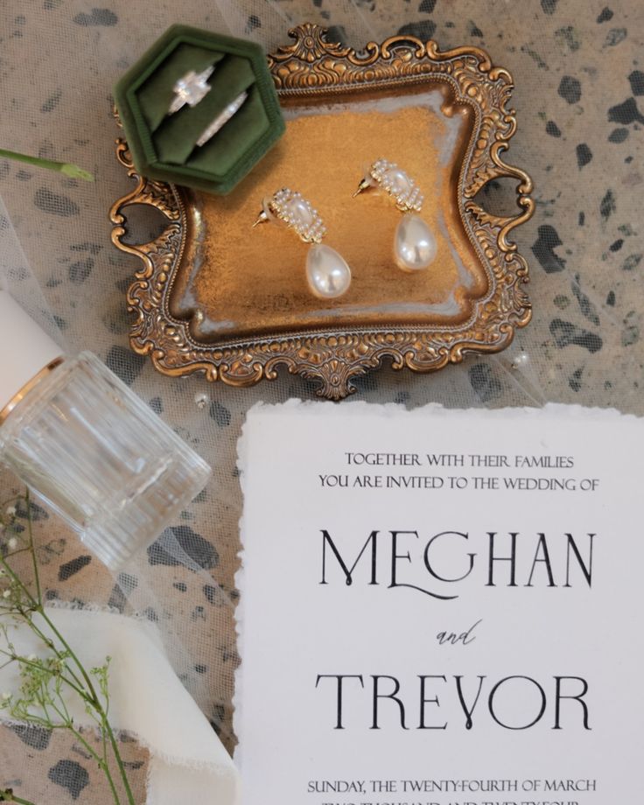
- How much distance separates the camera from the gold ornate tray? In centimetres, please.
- about 35.9 cm
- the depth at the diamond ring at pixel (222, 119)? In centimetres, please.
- about 34.3 cm
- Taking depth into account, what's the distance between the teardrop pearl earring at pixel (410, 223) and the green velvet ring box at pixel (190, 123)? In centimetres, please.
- about 6.9 cm
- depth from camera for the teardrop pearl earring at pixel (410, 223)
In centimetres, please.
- about 35.1 cm
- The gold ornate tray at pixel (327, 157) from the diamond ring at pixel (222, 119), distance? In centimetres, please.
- about 3.5 cm
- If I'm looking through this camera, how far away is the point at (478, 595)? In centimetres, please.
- about 36.7 cm
